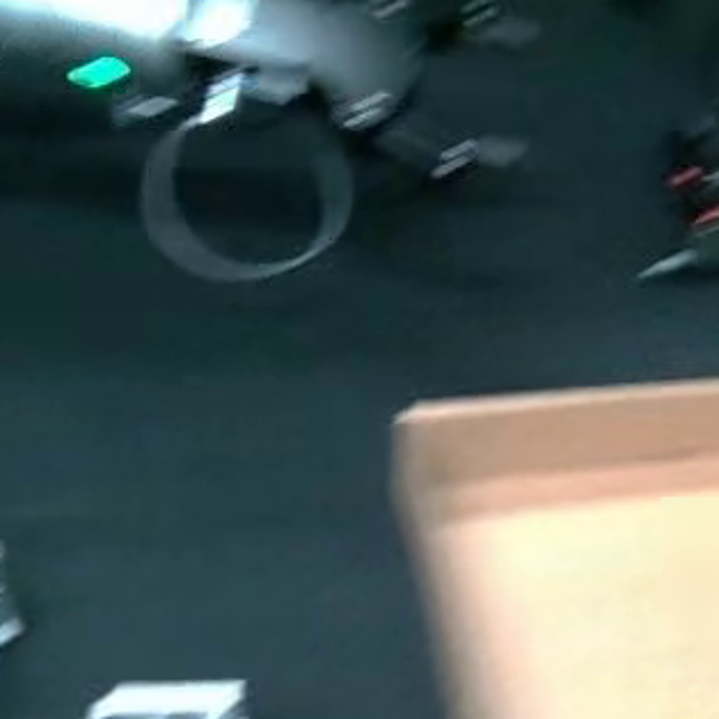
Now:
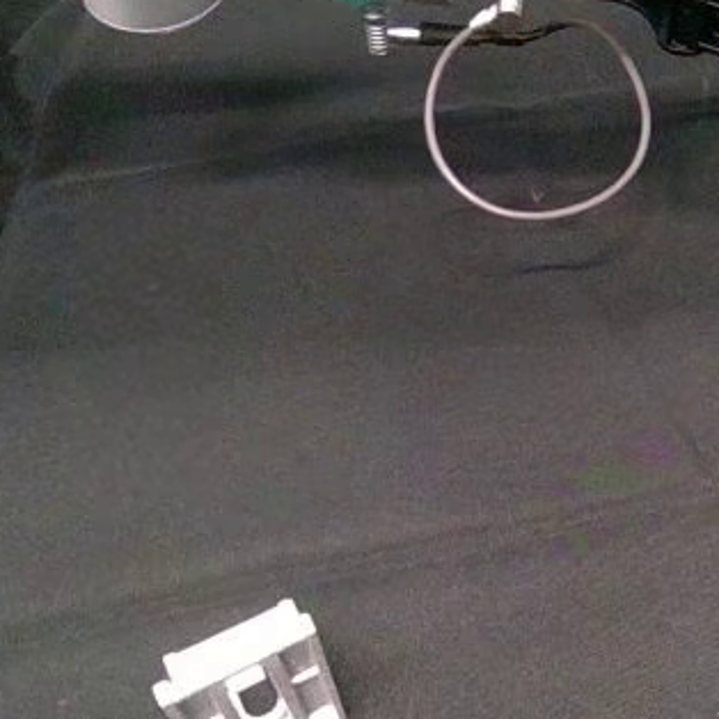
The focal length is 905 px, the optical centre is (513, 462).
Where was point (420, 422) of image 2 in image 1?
[119, 425]
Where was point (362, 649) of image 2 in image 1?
[35, 589]
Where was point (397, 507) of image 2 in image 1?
[86, 489]
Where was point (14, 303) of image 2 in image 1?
out of view
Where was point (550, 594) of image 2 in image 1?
[193, 561]
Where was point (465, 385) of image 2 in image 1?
[163, 399]
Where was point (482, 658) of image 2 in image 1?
[129, 603]
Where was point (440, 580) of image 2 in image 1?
[109, 546]
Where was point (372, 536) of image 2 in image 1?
[61, 510]
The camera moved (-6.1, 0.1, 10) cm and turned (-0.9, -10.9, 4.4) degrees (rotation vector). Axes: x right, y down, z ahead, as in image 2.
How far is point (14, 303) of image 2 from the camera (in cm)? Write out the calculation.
In image 1: out of view, so can't triangulate
Depth ~ 35.7 cm
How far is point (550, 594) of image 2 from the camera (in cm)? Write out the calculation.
In image 1: (193, 561)
Lens distortion: small
Without the rotation = (193, 561) rotated by (0.9, 10.9, -4.4) degrees = (384, 559)
Shift in x = 384 - 550 = -166 px
Pixels from centre = 384 - 513 = -129 px
Depth = (focal length * move right - pixels from centre * move ahead) / shift = (905 * (-6.1) - (-129) * 10) / (-166) = (-5520.5 - (-1290)) / (-166) = -4230.5 / (-166) = 25.5 cm
